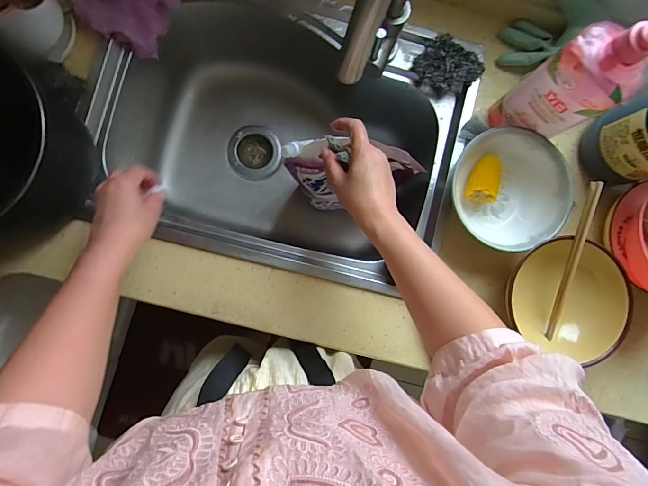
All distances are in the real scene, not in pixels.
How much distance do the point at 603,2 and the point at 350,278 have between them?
0.526 meters

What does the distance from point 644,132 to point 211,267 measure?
0.592 metres

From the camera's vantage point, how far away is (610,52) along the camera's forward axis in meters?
0.381

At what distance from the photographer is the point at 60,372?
310mm

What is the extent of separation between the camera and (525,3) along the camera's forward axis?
0.536m

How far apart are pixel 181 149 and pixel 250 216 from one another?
0.589ft

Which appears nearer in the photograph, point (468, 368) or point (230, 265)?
point (468, 368)

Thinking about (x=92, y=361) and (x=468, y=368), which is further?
(x=92, y=361)

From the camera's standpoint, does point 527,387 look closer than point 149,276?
Yes

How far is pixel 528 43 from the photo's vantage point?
1.776 feet

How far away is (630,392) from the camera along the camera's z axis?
1.739ft

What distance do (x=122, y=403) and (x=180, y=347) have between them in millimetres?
228

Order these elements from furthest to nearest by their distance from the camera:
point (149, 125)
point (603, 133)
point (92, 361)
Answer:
point (149, 125) → point (603, 133) → point (92, 361)

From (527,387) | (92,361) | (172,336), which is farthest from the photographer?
(172,336)

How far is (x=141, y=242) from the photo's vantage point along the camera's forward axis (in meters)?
0.407

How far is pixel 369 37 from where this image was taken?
269mm

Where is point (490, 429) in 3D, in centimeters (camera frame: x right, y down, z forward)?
(11.6, 13.0, 24.9)

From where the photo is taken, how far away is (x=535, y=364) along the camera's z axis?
272mm

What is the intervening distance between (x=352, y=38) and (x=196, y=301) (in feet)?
1.344

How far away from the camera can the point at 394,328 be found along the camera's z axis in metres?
0.543

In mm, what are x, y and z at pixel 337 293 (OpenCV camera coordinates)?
(20, 76, 544)

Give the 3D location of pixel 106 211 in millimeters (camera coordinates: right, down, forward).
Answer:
(-234, -33, 389)

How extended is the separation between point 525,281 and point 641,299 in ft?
0.478
